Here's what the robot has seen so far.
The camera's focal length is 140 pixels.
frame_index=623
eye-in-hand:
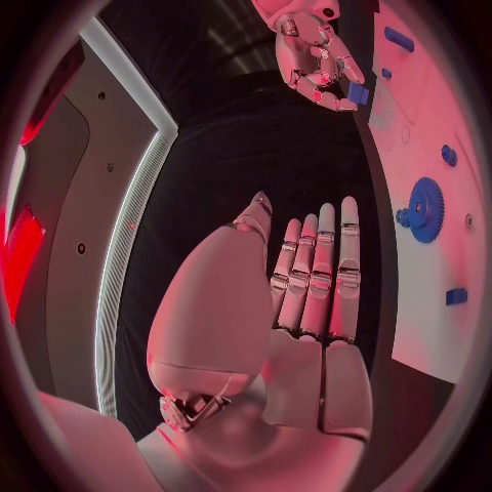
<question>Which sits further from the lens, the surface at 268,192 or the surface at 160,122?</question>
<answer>the surface at 160,122</answer>
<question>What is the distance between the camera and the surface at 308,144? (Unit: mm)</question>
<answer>661 mm</answer>
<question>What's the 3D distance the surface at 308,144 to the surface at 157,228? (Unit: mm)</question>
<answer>1100 mm</answer>
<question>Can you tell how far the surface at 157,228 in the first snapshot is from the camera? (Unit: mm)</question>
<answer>902 mm</answer>
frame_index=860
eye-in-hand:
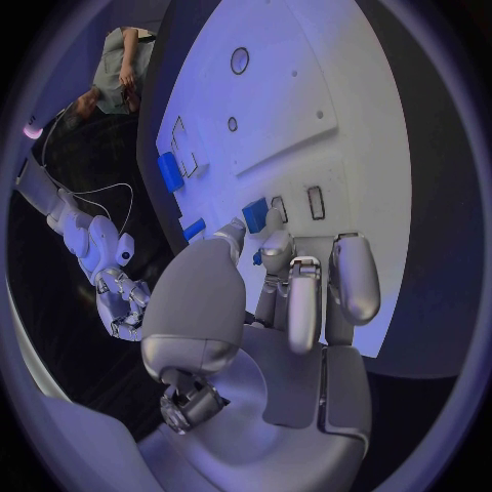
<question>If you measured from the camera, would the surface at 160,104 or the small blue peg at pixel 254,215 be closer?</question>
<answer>the small blue peg at pixel 254,215</answer>
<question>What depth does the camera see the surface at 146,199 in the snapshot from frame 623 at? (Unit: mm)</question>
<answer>1064 mm</answer>
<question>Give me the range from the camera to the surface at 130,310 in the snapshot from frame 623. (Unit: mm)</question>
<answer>792 mm</answer>
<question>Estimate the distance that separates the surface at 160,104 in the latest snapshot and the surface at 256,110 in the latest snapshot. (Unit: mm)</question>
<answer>242 mm</answer>
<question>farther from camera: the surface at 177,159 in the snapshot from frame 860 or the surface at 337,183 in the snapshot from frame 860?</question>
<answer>the surface at 177,159 in the snapshot from frame 860</answer>
